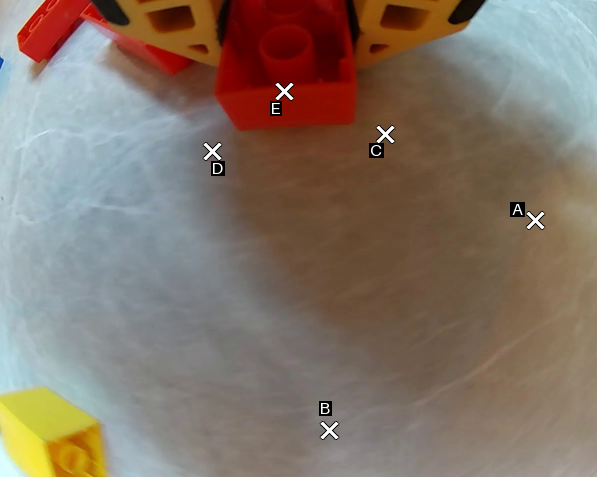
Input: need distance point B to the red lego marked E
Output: 8.7 centimeters.
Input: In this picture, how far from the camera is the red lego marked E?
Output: 7.2 centimeters.
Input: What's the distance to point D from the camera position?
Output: 9.7 centimeters.
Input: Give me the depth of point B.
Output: 8.0 centimeters.
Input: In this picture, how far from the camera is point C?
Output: 8.7 centimeters.
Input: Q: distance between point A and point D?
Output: 9.6 centimeters.
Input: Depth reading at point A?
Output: 7.5 centimeters.
